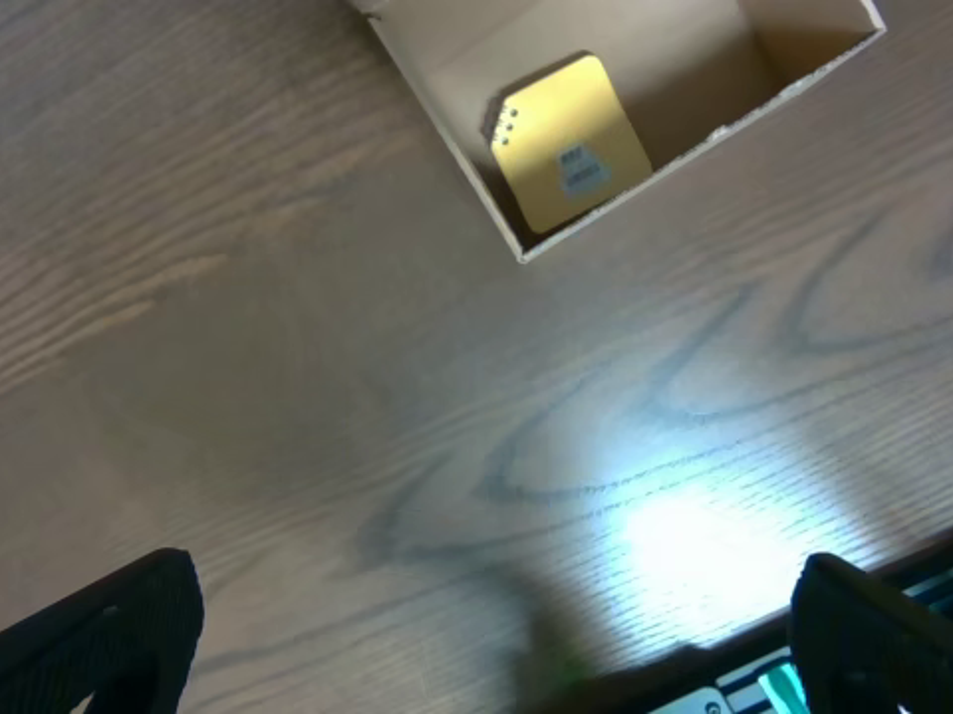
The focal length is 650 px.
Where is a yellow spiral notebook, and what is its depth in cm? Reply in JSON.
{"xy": [566, 145], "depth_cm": 38.2}
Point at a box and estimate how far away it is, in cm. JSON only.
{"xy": [711, 60], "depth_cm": 38.0}
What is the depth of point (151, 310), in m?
0.427
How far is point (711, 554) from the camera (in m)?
0.416
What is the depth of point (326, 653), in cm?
44.7
